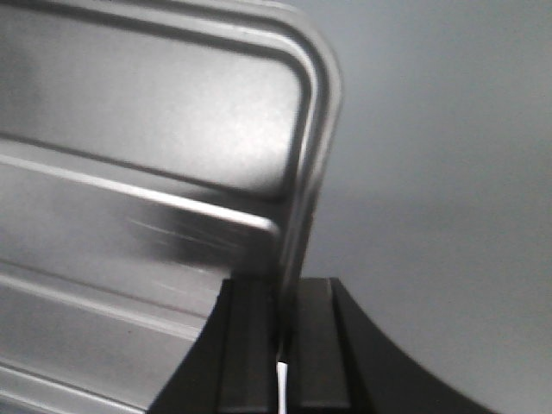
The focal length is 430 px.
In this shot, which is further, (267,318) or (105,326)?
(105,326)

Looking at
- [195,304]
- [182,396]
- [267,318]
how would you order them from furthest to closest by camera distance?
1. [195,304]
2. [267,318]
3. [182,396]

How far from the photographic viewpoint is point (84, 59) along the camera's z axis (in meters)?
0.121

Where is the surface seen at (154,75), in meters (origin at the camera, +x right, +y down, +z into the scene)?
(-0.034, -0.033, 0.120)

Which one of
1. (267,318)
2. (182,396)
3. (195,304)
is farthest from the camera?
(195,304)

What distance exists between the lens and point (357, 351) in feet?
0.257

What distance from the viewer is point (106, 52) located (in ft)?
0.393

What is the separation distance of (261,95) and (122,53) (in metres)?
0.041

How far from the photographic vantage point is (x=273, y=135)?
0.384 feet

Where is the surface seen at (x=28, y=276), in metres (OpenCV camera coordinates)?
(-0.080, 0.027, 0.139)

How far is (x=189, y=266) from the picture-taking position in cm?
12.7

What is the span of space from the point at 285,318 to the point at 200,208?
0.127 feet

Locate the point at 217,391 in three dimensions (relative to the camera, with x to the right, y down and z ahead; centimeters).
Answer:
(-1.0, 3.3, 7.2)

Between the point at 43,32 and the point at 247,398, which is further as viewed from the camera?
the point at 43,32

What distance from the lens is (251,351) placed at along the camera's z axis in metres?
0.083

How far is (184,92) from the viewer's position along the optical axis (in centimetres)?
12.0

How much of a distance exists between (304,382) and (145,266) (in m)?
0.069

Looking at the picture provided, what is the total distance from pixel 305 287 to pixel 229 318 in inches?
0.81

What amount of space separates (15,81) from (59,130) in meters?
0.019

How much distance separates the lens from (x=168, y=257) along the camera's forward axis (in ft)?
0.418

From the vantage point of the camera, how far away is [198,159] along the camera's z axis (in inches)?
4.80

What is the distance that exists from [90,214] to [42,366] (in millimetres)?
65

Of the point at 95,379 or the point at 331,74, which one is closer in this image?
the point at 331,74
